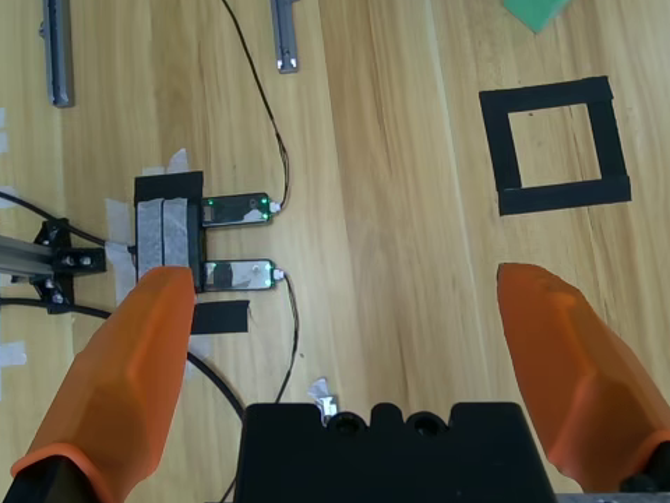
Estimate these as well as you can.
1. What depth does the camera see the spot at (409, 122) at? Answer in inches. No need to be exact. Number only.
17
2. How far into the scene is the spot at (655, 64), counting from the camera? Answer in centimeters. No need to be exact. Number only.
44
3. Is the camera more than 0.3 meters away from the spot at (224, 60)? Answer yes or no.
Yes.
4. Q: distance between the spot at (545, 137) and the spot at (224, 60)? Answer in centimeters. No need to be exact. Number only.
27
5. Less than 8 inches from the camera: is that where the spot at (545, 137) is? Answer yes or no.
No.
